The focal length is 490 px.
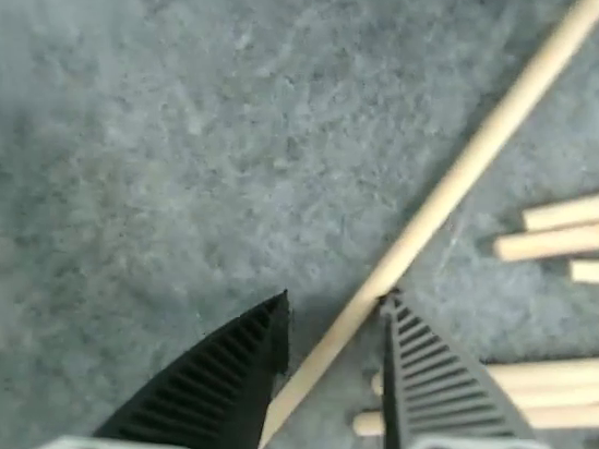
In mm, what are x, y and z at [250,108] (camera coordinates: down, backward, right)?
(-27, -114, -11)

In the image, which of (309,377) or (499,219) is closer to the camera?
(499,219)

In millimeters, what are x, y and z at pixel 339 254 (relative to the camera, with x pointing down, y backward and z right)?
(7, -119, 10)

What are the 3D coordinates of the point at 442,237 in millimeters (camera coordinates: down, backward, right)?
(3, -112, 33)

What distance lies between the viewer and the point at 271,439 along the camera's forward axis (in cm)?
14.0

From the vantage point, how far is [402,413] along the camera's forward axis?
85 millimetres

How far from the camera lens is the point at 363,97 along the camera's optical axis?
0.107 m

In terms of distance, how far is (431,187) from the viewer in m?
0.109

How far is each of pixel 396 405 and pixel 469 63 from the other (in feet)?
0.225

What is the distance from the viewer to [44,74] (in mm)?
124

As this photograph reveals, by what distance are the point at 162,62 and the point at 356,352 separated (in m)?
0.085

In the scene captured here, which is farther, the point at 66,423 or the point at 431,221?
the point at 66,423

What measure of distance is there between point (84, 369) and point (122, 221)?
0.051 m

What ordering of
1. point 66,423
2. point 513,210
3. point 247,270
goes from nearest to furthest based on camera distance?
1. point 513,210
2. point 247,270
3. point 66,423

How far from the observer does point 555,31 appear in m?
0.095

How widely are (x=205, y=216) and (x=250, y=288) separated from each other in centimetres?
2.2

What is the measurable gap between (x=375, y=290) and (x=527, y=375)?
0.040 metres

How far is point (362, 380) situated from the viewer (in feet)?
0.418

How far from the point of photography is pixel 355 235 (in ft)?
0.383

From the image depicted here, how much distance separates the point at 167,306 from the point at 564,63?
0.362ft

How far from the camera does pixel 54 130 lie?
12.8cm

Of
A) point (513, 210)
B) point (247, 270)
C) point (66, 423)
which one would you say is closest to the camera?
point (513, 210)

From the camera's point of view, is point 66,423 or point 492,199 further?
point 66,423
